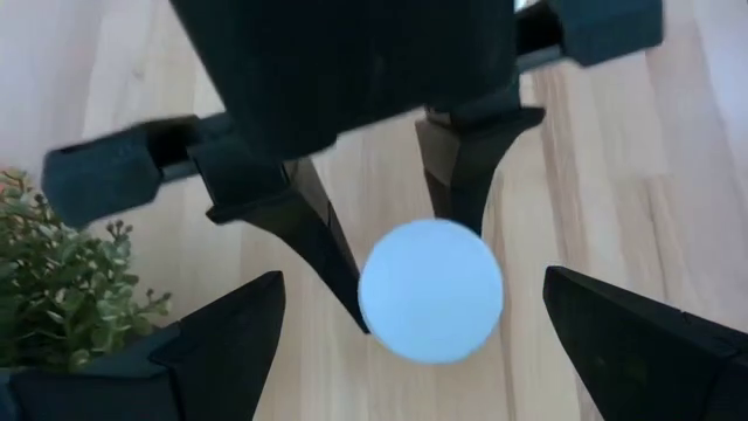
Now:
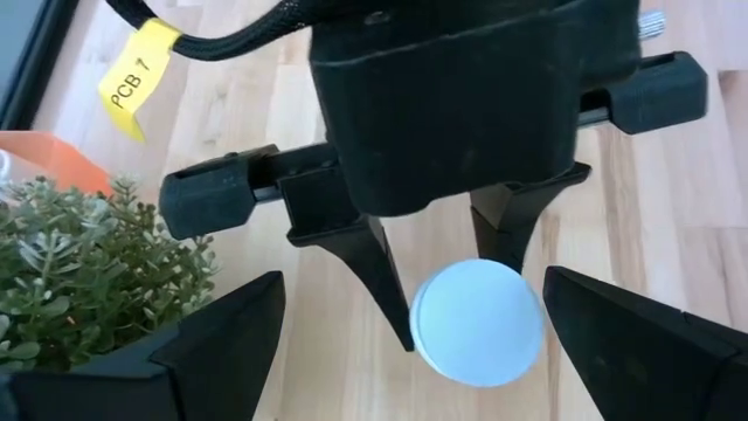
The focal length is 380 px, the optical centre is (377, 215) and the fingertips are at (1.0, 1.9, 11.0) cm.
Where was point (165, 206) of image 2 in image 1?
[48, 187]
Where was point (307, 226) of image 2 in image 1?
[229, 200]
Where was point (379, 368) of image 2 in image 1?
[334, 356]
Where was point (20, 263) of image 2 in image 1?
out of view
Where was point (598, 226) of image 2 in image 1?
[540, 184]
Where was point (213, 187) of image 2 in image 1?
[106, 161]
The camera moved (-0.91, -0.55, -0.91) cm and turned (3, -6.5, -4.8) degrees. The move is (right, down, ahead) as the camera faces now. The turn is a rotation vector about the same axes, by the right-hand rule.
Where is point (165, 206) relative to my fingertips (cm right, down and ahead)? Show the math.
Match in image 1: (48, 187)
Lens distortion: small
Without the rotation = (48, 187) rotated by (-3, 6.5, 4.8) degrees = (120, 185)
Shift in x = 120 - 165 = -45 px
Pixels from centre = 120 - 377 = -257 px
Depth = (focal length × move right - pixels from centre × move ahead) / shift = (380 × (-0.91) - (-257) × (-0.91)) / (-45) = (-345.8 - 233.87) / (-45) = -579.67 / (-45) = 12.9 cm
Right of the camera = (x - centre x) × depth / focal length = (165 - 377) × 12.9 / 380 = -7.2 cm
Down from the camera = (y - centre y) × depth / focal length = (206 - 215) × 12.9 / 380 = -0.3 cm
From the fingertips = (right, down, depth) - fingertips = (-7.2, -0.3, 12.9) - (1.0, 1.9, 11.0) = (-8.2, -2.2, 1.9) cm
Between the fingers? no
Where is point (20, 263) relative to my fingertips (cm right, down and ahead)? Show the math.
Match in image 1: out of view, so can't triangulate
Estimated depth ≈ 13.4 cm
Right of the camera ≈ -12.8 cm
Down from the camera ≈ 1.7 cm
From the fingertips = (right, down, depth) - fingertips = (-12.8, 1.7, 13.4) - (1.0, 1.9, 11.0) = (-13.8, -0.2, 2.4) cm
Between the fingers? no
